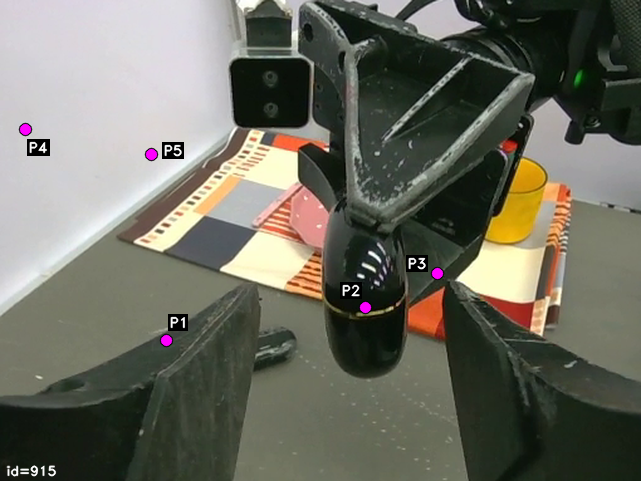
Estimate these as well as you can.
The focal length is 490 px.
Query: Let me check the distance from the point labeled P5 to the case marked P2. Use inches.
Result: about 29.2 inches
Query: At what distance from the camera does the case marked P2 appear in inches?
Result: about 4.8 inches
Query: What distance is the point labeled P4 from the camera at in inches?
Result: about 24.0 inches
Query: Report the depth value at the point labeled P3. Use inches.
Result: about 7.4 inches
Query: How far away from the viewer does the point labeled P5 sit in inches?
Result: about 31.2 inches
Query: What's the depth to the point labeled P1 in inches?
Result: about 4.0 inches
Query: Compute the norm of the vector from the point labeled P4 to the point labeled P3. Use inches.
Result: about 23.7 inches
